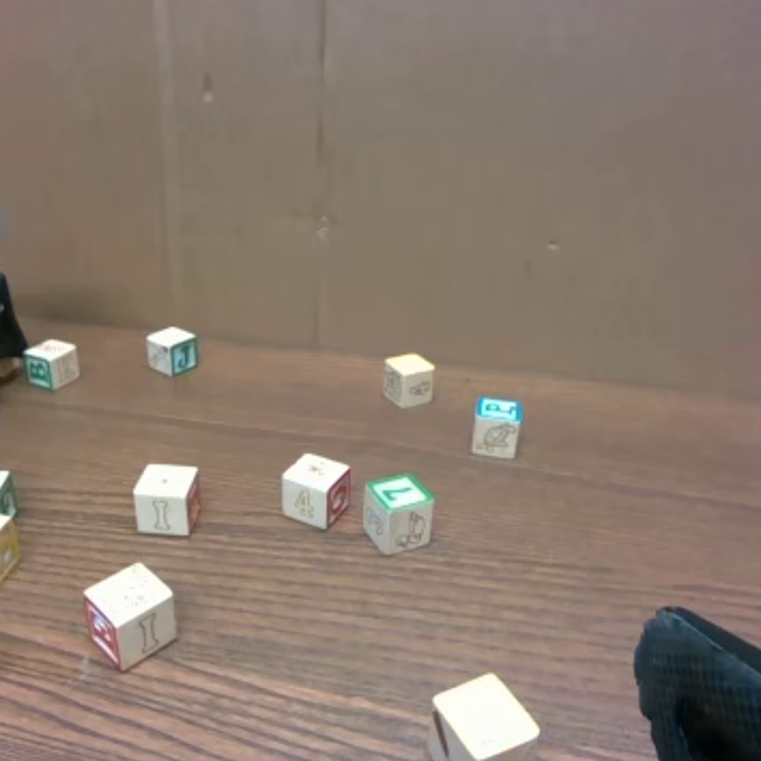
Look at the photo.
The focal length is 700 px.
The white cube at column 132, row 620 lies ahead of the gripper tips, along the gripper axis, by 164 millimeters.
Compared with the jaws, the white cube at column 132, row 620 is off to the left.
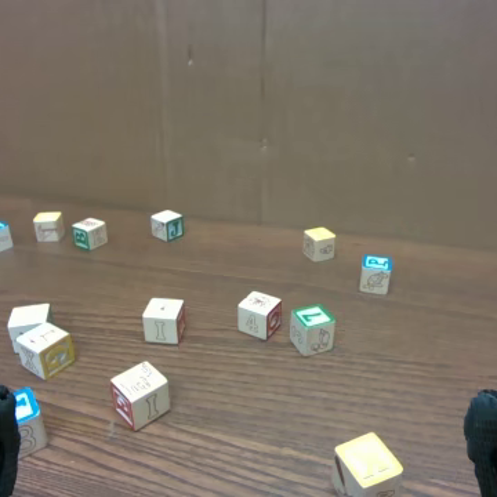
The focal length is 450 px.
The yellow-rimmed cube at column 319, row 239 lies ahead of the gripper tips, along the gripper axis, by 414 millimeters.
Compared with the jaws, the green-lettered cube at column 314, row 323 is off to the right.
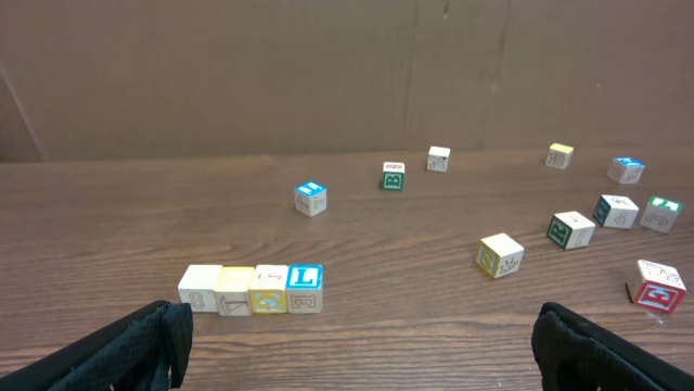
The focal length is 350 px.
The blue-faced block at column 305, row 278 lies ahead of the gripper tips, along the gripper axis, by 170 millimeters.
Compared with the jaws, the blue-faced block at column 305, row 278 is off to the left.
